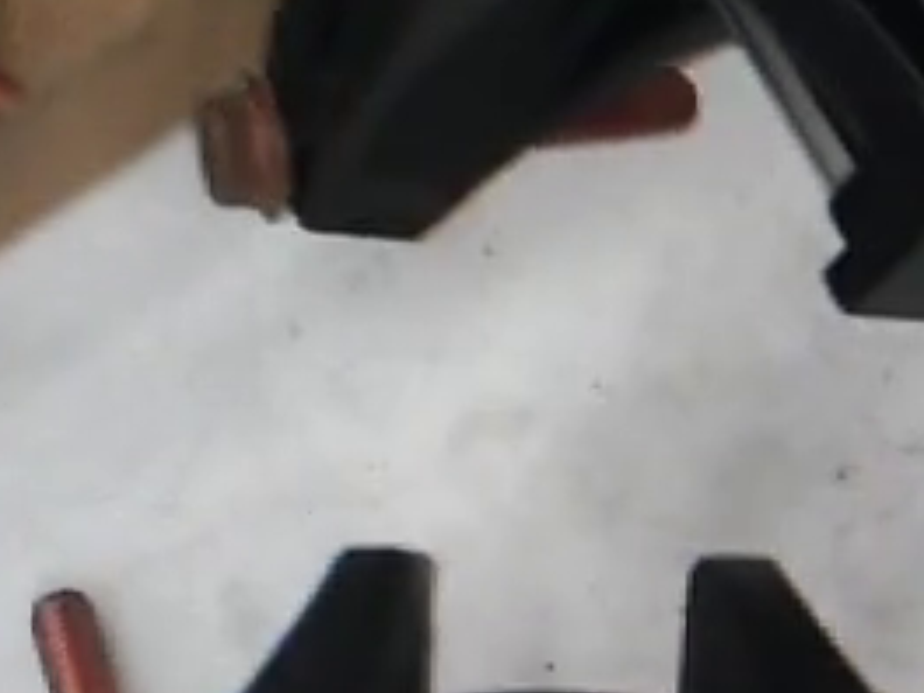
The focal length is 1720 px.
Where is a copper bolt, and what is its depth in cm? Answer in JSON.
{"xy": [243, 131], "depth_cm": 23.0}
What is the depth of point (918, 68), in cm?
15.3
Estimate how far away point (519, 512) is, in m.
0.29
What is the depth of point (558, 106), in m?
0.22
